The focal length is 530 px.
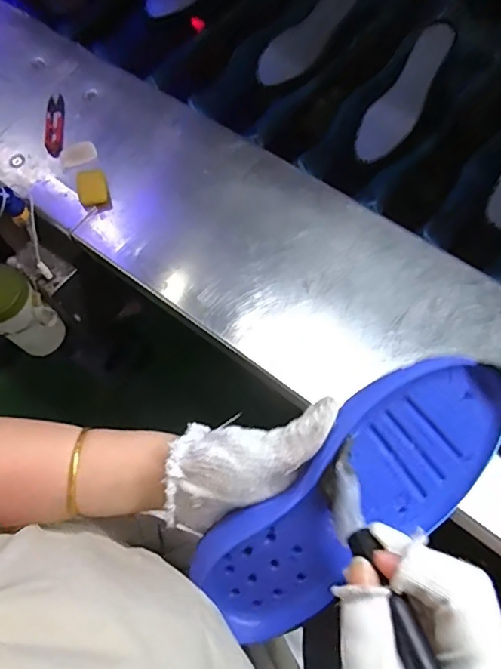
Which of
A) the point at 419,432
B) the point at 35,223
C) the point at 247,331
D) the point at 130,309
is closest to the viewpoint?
the point at 419,432

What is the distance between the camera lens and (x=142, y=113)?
2.360 feet

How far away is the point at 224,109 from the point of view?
0.749 meters

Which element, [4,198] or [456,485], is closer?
[456,485]

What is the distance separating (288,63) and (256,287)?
387 mm

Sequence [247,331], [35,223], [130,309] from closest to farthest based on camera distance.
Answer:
[247,331]
[35,223]
[130,309]

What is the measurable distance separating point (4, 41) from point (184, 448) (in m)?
0.757

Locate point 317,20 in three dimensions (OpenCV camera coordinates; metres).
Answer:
(0.100, -0.468, 0.785)

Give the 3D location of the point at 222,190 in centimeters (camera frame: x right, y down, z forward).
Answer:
(-3.4, -18.0, 65.8)

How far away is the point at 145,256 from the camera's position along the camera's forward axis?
0.632 metres

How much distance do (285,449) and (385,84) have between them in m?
0.602

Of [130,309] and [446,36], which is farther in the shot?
[130,309]

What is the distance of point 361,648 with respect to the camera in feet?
0.797

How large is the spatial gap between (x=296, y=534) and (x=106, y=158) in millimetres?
556

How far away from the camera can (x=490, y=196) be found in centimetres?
66.0

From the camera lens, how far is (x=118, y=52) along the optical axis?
84.7cm

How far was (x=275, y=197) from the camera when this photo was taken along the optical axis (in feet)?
2.107

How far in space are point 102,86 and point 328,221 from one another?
0.382 metres

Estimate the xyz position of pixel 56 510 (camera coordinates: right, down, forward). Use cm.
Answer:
(-12.7, 11.5, 34.4)

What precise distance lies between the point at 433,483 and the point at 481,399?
6.2 centimetres

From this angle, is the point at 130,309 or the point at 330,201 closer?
the point at 330,201

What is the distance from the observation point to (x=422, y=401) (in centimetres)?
31.5

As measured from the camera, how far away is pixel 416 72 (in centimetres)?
70.3
